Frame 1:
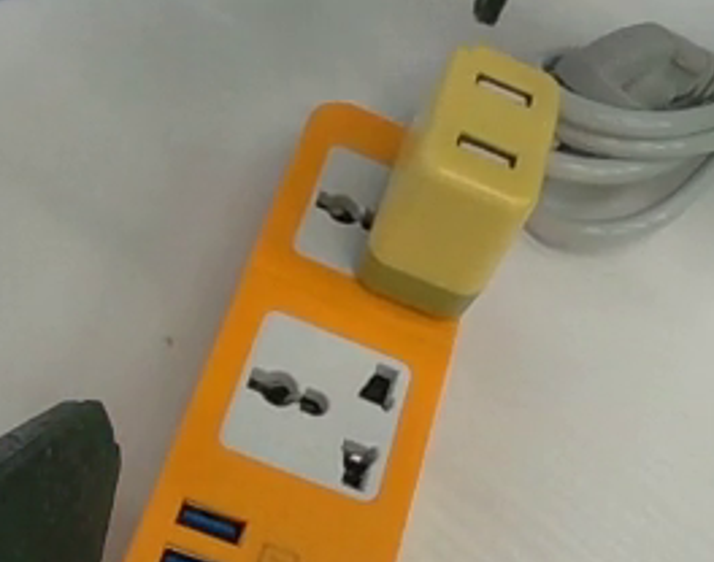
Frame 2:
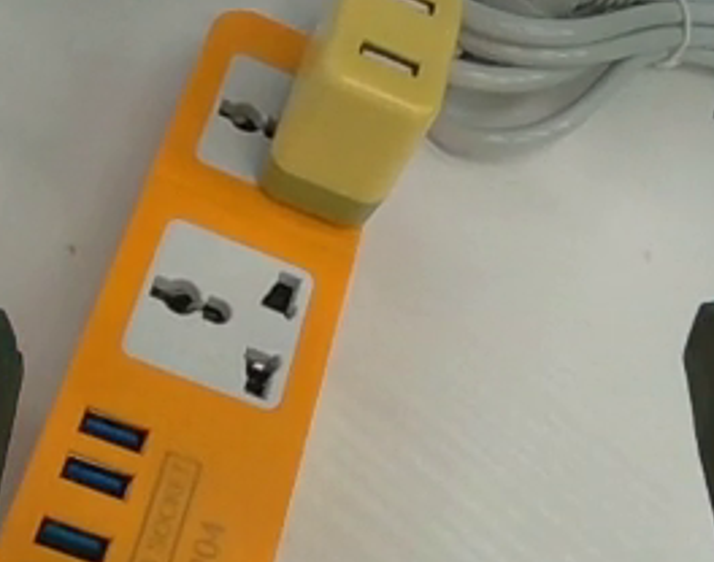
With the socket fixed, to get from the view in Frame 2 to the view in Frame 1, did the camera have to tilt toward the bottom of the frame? no
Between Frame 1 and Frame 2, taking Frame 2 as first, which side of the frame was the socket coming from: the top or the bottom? the top
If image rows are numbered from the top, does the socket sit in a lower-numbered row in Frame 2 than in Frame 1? yes
